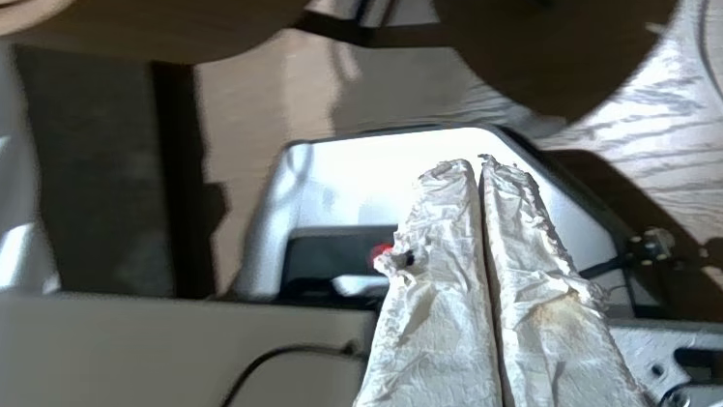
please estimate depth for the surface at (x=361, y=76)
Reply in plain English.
Close to 968 mm.

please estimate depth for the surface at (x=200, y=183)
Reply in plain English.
Close to 1145 mm.

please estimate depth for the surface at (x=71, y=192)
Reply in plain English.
Close to 919 mm.

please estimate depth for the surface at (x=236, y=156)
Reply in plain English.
Close to 1098 mm.

